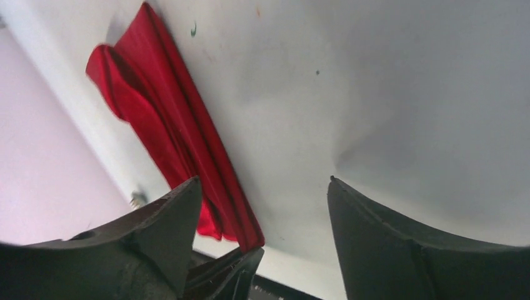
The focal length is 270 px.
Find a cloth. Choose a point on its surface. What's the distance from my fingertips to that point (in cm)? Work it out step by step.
Where the fingertips would meet: at (264, 180), depth ~ 14.9 cm
Cloth: at (137, 71), depth ~ 25.9 cm
Ahead = object depth - fingertip depth = 25.9 - 14.9 = 11.0 cm
Right of the fingertips ~ -12.4 cm
Down from the fingertips ~ -9.3 cm
Total distance = sqrt(ahead**2 + right**2 + down**2) = sqrt(11.0**2 + (-12.4)**2 + (-9.3)**2) = 19.0 cm
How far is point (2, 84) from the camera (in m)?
0.727
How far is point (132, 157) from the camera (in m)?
0.476
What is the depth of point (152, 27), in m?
0.197
